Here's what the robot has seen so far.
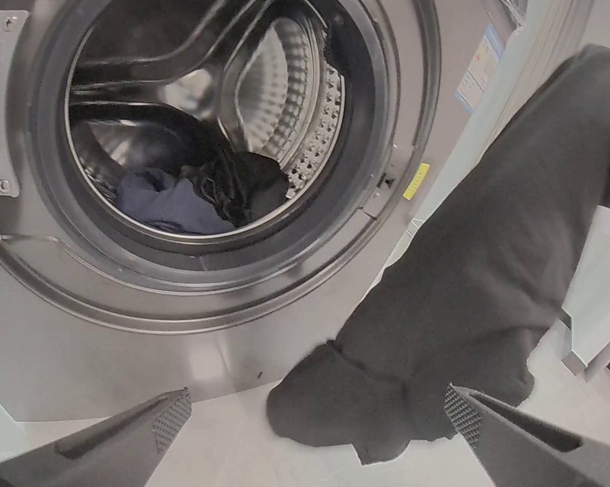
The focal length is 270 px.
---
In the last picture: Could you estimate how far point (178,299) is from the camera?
Point (178,299) lies at roughly 0.278 m from the camera.
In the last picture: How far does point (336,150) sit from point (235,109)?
The vector from point (235,109) to point (336,150) has a length of 0.232 m.
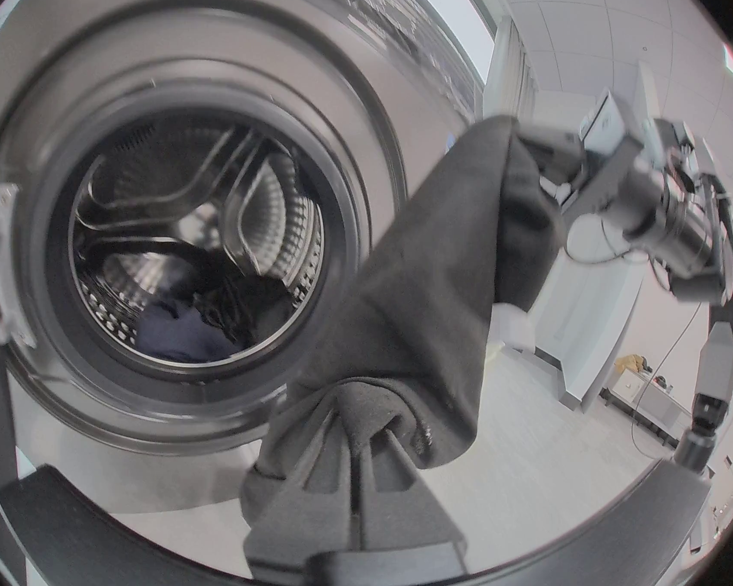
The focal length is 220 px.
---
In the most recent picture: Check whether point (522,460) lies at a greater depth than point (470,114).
Yes.
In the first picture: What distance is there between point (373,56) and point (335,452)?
distance from point (373,56) to point (335,452) is roughly 0.623 m
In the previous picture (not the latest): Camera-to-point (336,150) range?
In camera coordinates, point (336,150) has a depth of 0.328 m.
